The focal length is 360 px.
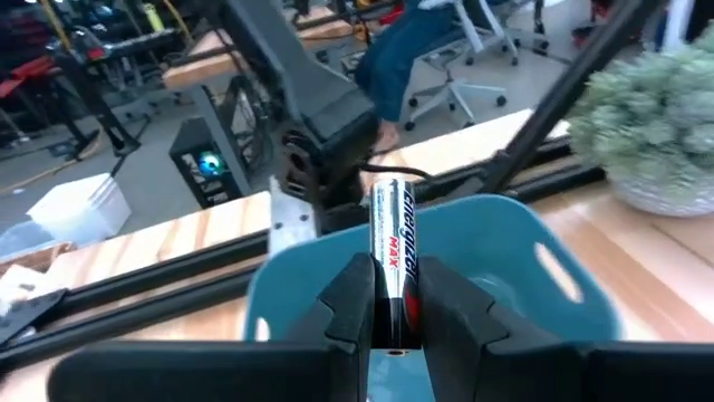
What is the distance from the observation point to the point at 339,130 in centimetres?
29.4

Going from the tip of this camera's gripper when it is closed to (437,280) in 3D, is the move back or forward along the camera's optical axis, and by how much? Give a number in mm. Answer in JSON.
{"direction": "back", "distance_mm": 27}

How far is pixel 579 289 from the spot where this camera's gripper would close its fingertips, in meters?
0.154

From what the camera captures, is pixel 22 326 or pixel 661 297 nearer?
pixel 661 297

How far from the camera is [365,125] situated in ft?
1.021

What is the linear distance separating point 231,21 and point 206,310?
264 millimetres

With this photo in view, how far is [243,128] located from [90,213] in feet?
3.265

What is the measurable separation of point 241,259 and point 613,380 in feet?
1.266

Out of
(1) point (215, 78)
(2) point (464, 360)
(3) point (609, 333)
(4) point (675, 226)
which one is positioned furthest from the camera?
(1) point (215, 78)

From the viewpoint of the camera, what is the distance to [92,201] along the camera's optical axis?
206.3cm

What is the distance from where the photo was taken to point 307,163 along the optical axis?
0.961 ft

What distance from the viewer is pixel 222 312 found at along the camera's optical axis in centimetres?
35.0

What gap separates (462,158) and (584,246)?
0.192 m

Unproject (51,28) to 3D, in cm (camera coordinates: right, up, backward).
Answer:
(-279.7, 159.6, -324.5)

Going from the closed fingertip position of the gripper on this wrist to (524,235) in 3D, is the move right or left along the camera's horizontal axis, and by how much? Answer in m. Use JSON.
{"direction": "right", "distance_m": 0.108}

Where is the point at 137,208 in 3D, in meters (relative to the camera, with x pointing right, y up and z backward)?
(-1.459, -0.023, -2.350)

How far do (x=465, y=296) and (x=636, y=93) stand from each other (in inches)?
11.44

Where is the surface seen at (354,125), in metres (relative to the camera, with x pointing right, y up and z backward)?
(-0.005, 0.066, -0.303)

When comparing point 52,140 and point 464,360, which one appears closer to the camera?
point 464,360

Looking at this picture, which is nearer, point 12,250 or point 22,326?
point 22,326

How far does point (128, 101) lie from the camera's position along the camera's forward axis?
405.5cm

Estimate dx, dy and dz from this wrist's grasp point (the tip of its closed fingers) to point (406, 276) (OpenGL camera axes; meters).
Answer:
(0.002, 0.000, 0.015)

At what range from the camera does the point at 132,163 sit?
118.77 inches

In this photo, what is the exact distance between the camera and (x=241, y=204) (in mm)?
495

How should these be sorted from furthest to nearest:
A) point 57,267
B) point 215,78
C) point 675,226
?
1. point 215,78
2. point 57,267
3. point 675,226

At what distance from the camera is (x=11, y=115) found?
381.7 cm

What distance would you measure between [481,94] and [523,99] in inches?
10.08
